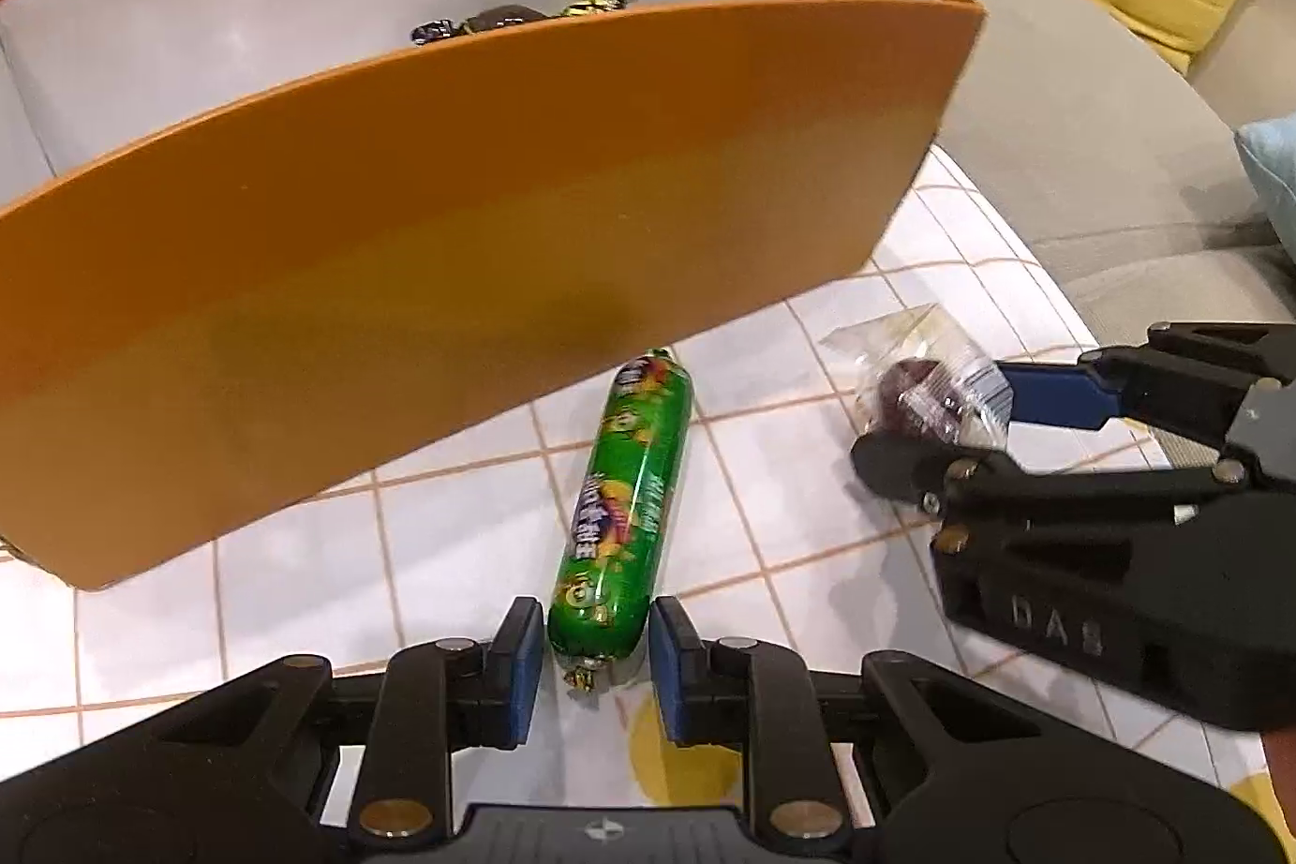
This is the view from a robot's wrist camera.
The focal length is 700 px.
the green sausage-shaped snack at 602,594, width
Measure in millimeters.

21mm

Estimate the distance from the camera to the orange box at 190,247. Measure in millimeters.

98mm

